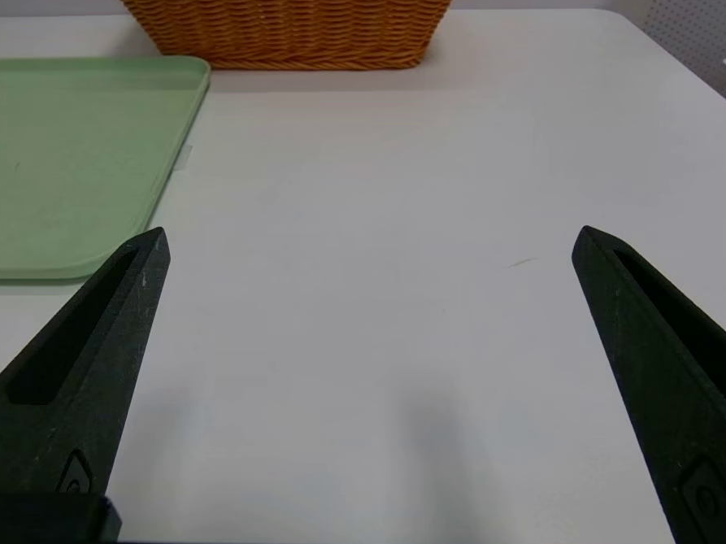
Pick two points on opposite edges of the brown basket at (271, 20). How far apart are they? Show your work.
True size ≈ 24.3 cm
Opposite edges: (136, 20), (440, 20)
Size in the image = 440 - 136 = 304 px
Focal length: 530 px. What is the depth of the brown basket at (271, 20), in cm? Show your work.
Distance = focal length × true size / size in the image = 530 × 24.3 / 304 = 42.4 cm
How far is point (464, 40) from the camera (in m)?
0.518
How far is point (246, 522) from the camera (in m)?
0.169
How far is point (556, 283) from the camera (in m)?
0.252
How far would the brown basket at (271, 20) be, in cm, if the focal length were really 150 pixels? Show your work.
Distance = focal length × true size / size in the image = 150 × 24.3 / 304 = 12.0 cm
